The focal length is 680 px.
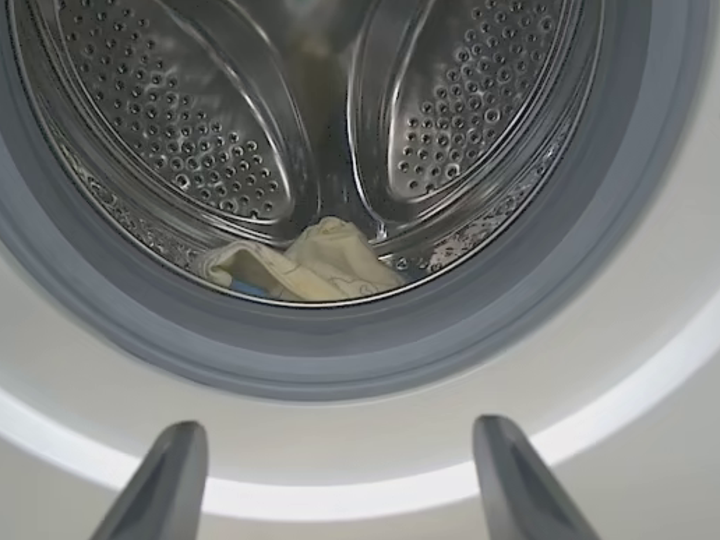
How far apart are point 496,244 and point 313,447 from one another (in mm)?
146

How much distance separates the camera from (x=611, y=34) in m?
0.29

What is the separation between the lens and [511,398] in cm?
35.0

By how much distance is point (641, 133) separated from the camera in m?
0.28

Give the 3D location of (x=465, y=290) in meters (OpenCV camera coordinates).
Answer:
(0.049, 0.011, 0.328)

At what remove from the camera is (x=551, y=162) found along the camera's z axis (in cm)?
32.5

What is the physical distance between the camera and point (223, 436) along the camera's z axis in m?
0.36

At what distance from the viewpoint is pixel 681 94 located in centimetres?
27.1

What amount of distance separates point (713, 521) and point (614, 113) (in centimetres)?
25.6

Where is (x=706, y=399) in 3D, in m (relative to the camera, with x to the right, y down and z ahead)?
(0.169, 0.063, 0.333)

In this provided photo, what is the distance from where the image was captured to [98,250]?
0.33m

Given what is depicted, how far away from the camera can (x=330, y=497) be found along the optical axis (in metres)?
0.38

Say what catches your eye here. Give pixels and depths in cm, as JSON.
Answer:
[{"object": "porthole", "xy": [302, 359], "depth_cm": 34.7}]

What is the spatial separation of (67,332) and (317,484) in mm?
157
